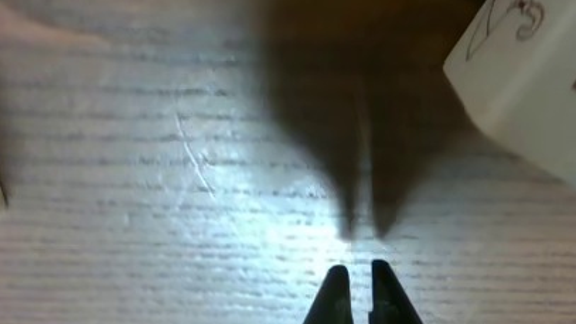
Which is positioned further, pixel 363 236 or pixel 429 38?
pixel 363 236

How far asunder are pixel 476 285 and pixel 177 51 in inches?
3.36

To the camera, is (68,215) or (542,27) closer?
(542,27)

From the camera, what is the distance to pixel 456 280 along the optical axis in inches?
4.23

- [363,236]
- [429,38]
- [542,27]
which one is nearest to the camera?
[542,27]

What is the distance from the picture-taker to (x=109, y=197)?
0.11 metres

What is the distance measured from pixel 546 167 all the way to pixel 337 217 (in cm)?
5.1

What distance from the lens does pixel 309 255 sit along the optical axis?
0.357 ft

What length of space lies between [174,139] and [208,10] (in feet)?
0.09

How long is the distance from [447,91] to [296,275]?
0.185ft

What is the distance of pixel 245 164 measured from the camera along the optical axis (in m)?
0.10

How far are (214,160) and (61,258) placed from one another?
4.8 cm

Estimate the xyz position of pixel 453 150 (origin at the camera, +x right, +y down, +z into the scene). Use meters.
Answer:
(0.034, -0.002, 0.091)

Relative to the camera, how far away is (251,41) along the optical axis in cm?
8.6

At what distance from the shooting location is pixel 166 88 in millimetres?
93

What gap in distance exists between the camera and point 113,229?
0.11 m

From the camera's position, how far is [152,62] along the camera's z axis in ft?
0.30

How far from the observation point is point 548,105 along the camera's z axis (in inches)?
2.14

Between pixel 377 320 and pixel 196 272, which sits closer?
pixel 377 320

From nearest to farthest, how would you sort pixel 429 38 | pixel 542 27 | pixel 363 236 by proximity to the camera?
pixel 542 27 → pixel 429 38 → pixel 363 236

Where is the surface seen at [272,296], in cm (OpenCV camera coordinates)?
(-0.3, 3.3, 11.6)

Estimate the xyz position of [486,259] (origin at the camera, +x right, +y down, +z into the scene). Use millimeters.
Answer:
(46, 23, 104)
